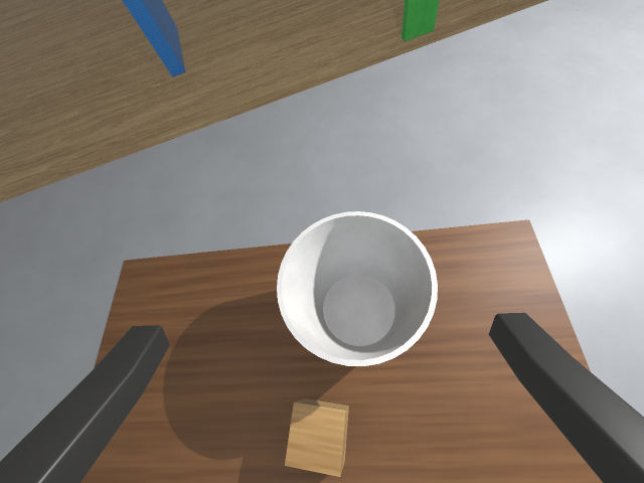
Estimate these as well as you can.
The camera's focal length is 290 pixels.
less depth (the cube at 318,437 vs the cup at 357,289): the cube
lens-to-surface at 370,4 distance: 1738 millimeters
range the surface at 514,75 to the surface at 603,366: 298 millimeters
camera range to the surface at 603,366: 197 millimeters
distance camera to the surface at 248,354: 235 millimeters
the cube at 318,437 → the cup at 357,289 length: 107 millimeters
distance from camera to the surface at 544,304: 218 millimeters
